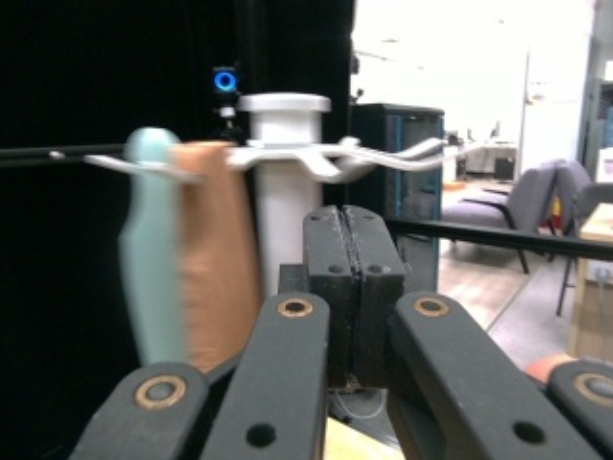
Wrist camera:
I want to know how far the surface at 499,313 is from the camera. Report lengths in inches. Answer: 93.3 in.
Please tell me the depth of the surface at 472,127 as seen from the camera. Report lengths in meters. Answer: 4.457 m.
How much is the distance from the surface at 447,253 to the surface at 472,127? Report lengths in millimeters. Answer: 1744 mm.
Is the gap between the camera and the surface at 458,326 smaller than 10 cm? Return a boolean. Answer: True
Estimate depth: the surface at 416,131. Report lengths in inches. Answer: 65.1 in.
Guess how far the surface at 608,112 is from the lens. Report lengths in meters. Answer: 3.252 m.
